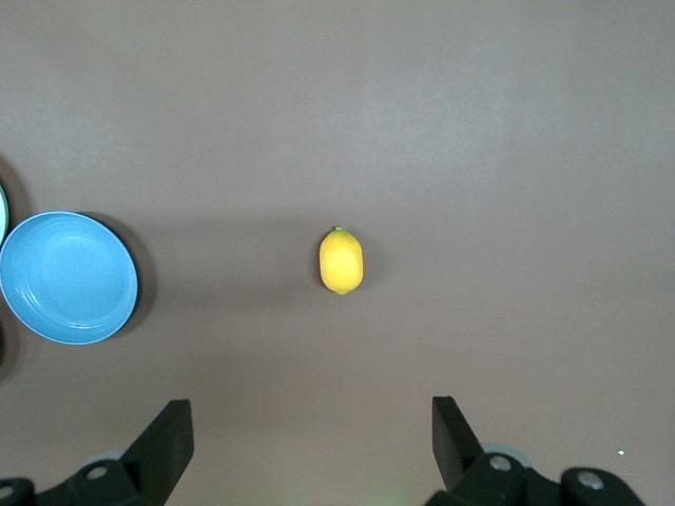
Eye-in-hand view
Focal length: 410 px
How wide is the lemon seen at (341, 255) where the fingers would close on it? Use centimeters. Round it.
Around 6 centimeters, I'd say.

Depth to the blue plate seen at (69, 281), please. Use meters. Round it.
Roughly 0.60 meters.

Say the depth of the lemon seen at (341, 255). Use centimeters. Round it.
About 54 centimeters.

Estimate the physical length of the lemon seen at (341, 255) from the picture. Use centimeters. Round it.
Maybe 9 centimeters.

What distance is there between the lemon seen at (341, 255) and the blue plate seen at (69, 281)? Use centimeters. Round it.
It comes to 41 centimeters.

